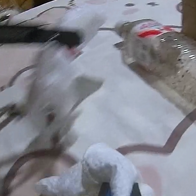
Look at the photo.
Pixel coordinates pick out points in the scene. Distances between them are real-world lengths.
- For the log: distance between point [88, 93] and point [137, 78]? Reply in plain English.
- Somewhere around 2.9 inches.
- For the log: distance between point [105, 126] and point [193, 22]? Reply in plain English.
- Somewhere around 10.1 inches.
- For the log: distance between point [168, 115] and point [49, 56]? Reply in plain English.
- Somewhere around 6.1 inches.
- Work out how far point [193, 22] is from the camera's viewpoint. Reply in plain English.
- Point [193, 22] sits about 15.2 inches away.
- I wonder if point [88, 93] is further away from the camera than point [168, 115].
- Yep
